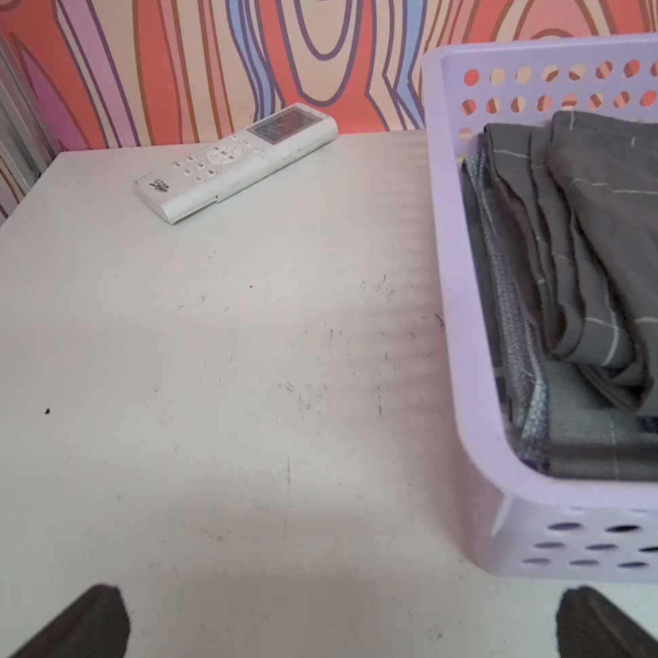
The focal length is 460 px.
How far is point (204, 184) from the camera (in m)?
0.320
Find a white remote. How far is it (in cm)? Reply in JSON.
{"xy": [203, 178], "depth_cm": 32.2}
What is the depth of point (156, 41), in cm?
37.6
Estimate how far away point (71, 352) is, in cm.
25.5
